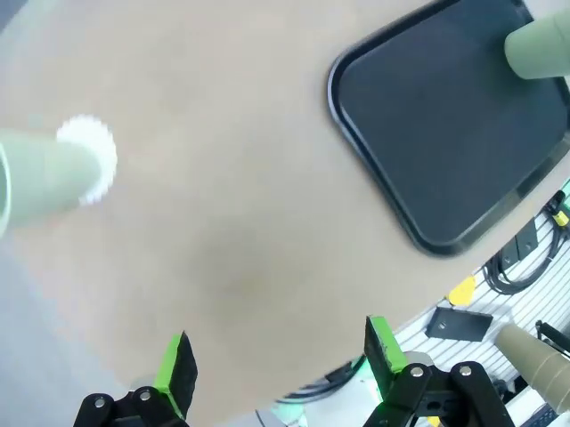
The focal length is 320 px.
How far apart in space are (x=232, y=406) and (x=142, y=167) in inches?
12.60

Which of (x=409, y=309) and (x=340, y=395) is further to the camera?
(x=340, y=395)

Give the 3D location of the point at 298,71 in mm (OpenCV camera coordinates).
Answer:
(18, -148, 300)

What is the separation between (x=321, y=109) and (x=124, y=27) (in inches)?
9.19

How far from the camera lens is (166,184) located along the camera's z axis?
31.4cm

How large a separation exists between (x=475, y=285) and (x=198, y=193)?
0.514 meters

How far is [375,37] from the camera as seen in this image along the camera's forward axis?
0.292m

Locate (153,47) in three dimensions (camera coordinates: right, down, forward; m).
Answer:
(-0.131, -0.178, 0.283)

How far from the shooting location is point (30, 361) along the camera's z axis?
35.0 centimetres

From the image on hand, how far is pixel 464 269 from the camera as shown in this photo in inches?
14.06

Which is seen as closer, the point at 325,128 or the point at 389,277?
the point at 325,128

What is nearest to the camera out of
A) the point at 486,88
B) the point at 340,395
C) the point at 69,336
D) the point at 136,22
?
the point at 136,22

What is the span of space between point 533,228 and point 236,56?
60.9 centimetres

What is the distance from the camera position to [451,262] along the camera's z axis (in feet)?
1.161

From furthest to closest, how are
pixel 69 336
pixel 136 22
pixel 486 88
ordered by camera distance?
pixel 69 336 > pixel 486 88 > pixel 136 22

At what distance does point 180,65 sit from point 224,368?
34.9cm

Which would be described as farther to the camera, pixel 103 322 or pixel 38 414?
pixel 38 414

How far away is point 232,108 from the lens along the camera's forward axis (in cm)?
30.3

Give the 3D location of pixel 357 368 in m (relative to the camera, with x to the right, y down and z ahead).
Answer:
(0.135, 0.262, 0.513)

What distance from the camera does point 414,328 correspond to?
1.769 feet

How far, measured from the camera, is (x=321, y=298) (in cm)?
35.2

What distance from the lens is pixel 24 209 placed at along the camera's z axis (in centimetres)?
17.8

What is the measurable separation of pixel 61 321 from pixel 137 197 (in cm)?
21.0
